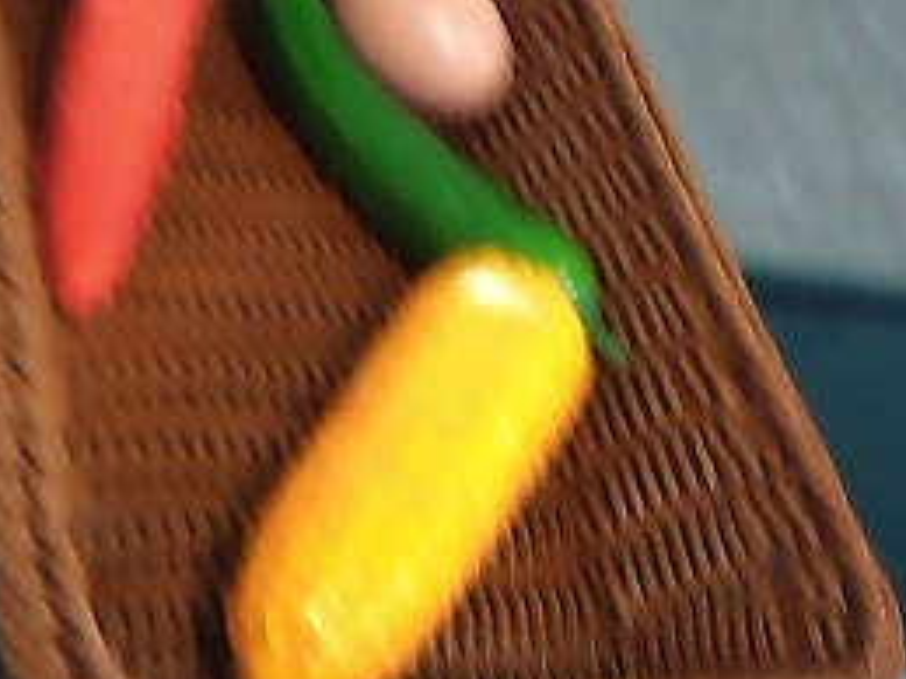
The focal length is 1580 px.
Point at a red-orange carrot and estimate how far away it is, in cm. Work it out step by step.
Location: (131, 29)
Endpoints: (62, 44), (194, 62)
Apparent span = sqrt((194 - 62)**2 + (62 - 44)**2) = 133 px
Physical span ~ 3.2 cm
Depth = focal length * physical span / apparent span = 1580 * 3.2 / 133 = 38.0 cm
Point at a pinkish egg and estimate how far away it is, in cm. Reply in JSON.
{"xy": [425, 22], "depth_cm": 44.7}
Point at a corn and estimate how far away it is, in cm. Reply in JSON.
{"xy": [411, 477], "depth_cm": 33.2}
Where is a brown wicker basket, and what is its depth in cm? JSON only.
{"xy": [690, 530], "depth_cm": 38.5}
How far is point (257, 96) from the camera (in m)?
0.45
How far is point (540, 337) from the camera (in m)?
0.36
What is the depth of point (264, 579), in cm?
31.1
